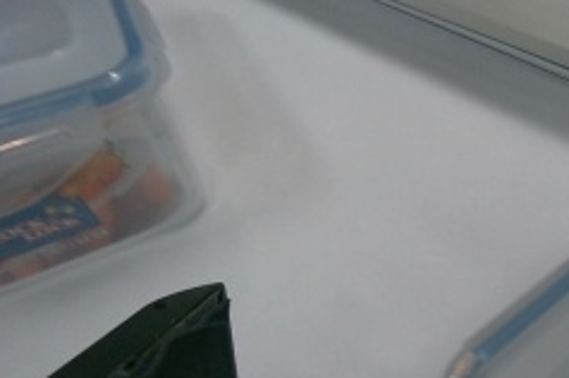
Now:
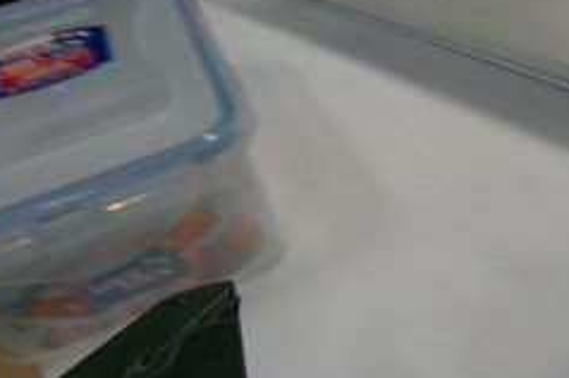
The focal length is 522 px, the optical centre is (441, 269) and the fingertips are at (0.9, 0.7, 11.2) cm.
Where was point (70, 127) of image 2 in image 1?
out of view
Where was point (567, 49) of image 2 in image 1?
[508, 11]
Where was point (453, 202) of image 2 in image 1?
[381, 160]
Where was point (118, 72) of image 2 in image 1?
[14, 6]
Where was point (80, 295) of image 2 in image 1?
out of view
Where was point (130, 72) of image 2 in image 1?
[27, 6]
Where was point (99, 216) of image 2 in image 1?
out of view
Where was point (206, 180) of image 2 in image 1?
[111, 124]
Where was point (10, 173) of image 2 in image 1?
out of view
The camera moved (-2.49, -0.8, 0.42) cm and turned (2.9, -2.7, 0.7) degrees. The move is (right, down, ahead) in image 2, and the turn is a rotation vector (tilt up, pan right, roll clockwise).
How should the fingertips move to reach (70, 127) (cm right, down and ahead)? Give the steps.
Match in image 1: out of view, so can't triangulate
Estimated depth ≈ 18.1 cm
Right of the camera ≈ -13.0 cm
Down from the camera ≈ -5.0 cm
From the fingertips = (right, down, depth) - fingertips = (-13.0, -5.0, 18.1) - (0.9, 0.7, 11.2) = (-13.9, -5.7, 6.9) cm
Between the fingers? no
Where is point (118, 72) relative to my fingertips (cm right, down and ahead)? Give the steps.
Match in image 1: (14, 6)
Lens distortion: small
Without the rotation = (14, 6) rotated by (-2.9, 2.7, -0.7) degrees = (60, 52)
Shift in x = 60 - 118 = -58 px
Pixels from centre = 60 - 441 = -381 px
Depth = (focal length * move right - pixels from centre * move ahead) / shift = (522 * (-2.49) - (-381) * 0.42) / (-58) = (-1299.78 - (-160.02)) / (-58) = -1139.76 / (-58) = 19.7 cm
Right of the camera = (x - centre x) * depth / focal length = (118 - 441) * 19.7 / 522 = -12.2 cm
Down from the camera = (y - centre y) * depth / focal length = (72 - 269) * 19.7 / 522 = -7.4 cm
From the fingertips = (right, down, depth) - fingertips = (-12.2, -7.4, 19.7) - (0.9, 0.7, 11.2) = (-13.1, -8.1, 8.5) cm
Between the fingers? no
